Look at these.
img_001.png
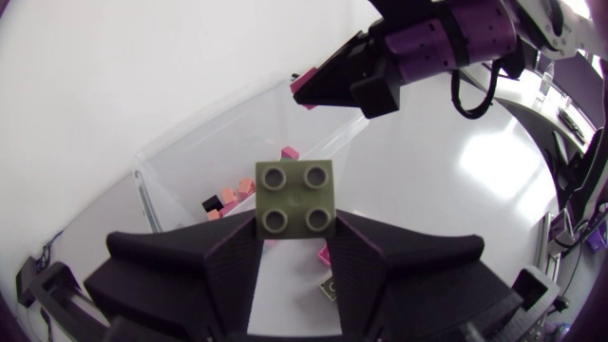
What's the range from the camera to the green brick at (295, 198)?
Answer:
I'd say 78 mm.
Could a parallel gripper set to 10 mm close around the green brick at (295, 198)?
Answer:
Nope
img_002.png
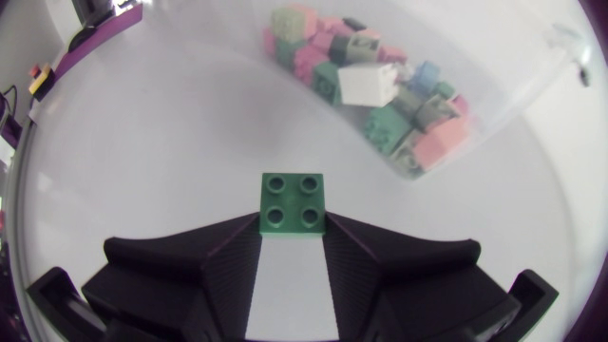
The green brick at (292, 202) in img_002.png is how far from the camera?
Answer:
101 mm, roughly.
